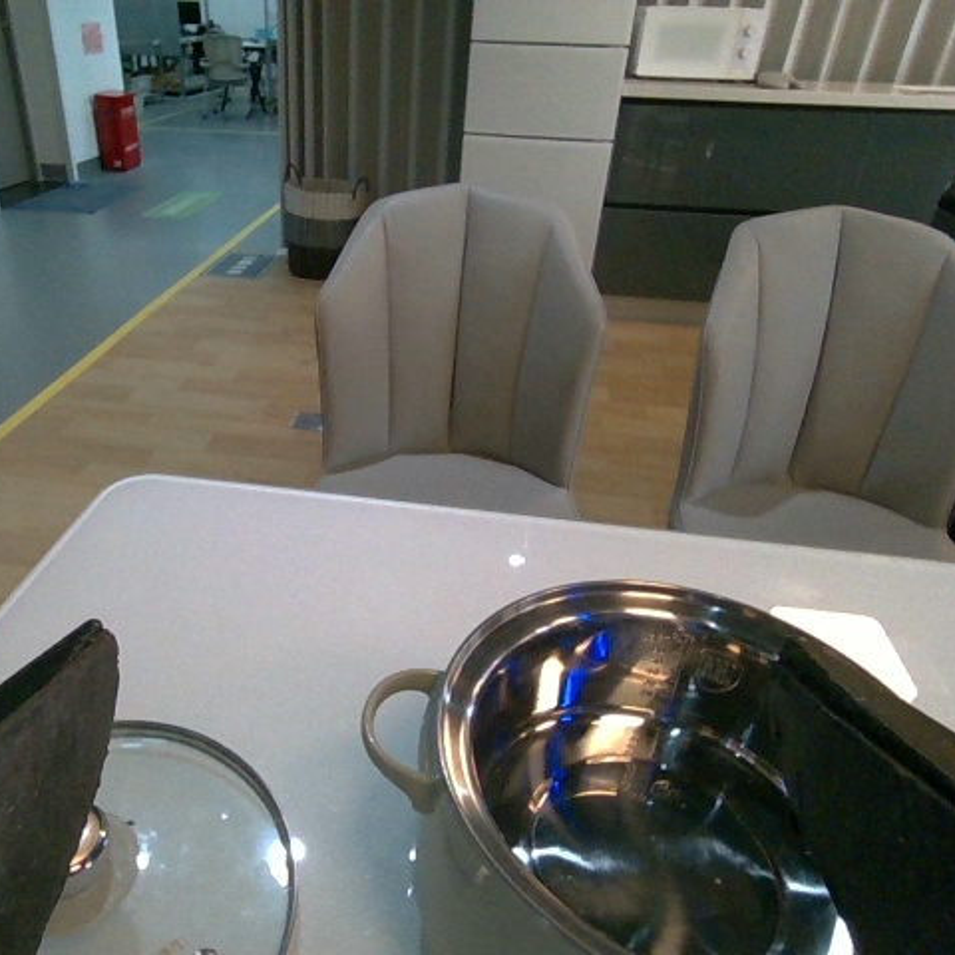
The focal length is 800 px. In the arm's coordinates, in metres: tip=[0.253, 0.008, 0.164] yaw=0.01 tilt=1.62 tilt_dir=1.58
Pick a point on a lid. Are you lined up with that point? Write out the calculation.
Lid: pixel (201, 834)
Spot straight below the gripper: below the picture
Error right in the picture ≈ -0.102 m
Error up in the picture ≈ 0.253 m
Picture right, in the arm's axes = (cos(yaw), sin(yaw)) = (cos(0.01), sin(0.01)) = (1.000, 0.010)
Picture up, in the arm's axes = (-sin(yaw), cos(yaw)) = (-0.010, 1.000)
Move = error right × picture right + error up × picture up = -0.102 × (1.000, 0.010) + 0.253 × (-0.010, 1.000) = (-0.105, 0.252) m
Target = tip + move = (0.253, 0.008) + (-0.105, 0.252) = (0.148, 0.260) m
Length of the move = √((-0.105)² + 0.252²) = 0.273 m
Lined up (within 0.02 m)? 0.273 ≥ 0.02, so no
